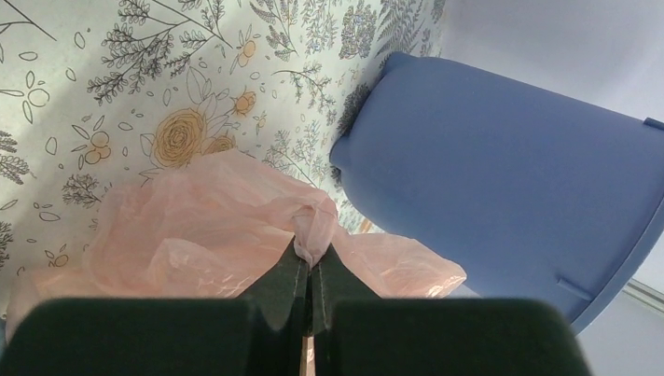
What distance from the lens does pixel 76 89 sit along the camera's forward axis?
0.172 metres

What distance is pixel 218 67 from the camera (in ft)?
0.780

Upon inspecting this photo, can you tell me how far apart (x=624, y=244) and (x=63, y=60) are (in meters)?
0.370

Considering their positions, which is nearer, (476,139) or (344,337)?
(344,337)

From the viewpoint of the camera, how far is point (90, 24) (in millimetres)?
164

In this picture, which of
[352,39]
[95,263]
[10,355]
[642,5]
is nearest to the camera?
[10,355]

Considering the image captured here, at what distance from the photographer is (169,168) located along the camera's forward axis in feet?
0.798

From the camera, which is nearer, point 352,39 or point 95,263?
point 95,263

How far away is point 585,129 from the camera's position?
1.117ft

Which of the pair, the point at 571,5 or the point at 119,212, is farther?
the point at 571,5

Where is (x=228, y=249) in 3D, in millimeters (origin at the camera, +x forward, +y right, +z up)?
(185, -48, -29)

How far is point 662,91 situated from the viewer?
1.552 ft

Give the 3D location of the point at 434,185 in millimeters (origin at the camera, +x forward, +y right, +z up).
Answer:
(371, 93, 3)

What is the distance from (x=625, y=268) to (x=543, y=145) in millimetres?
110

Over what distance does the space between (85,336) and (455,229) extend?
1.191 ft

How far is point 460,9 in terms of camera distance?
0.546m

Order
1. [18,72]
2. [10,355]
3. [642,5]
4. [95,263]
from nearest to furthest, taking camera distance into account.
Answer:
1. [10,355]
2. [18,72]
3. [95,263]
4. [642,5]

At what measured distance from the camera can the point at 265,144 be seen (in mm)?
321

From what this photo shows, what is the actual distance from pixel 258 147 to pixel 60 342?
290 millimetres

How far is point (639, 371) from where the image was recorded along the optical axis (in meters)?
0.821

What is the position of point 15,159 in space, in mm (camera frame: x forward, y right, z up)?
(165, -135, 12)

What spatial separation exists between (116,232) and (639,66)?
1.820 ft

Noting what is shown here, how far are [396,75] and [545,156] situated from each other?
16.1cm
